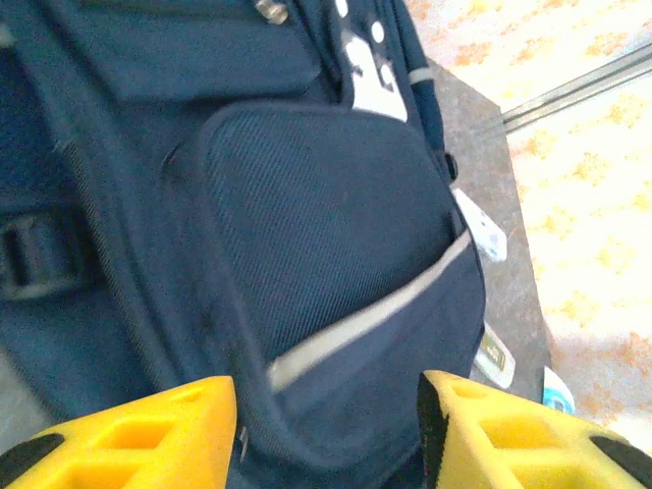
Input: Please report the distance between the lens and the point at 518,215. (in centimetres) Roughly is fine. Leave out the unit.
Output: 64
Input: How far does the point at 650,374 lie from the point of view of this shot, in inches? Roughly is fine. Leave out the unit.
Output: 22
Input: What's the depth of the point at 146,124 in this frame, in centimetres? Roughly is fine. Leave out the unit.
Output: 17
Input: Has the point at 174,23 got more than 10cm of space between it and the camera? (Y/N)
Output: Y
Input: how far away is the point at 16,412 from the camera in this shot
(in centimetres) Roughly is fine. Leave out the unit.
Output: 18
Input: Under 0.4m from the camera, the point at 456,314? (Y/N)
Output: Y
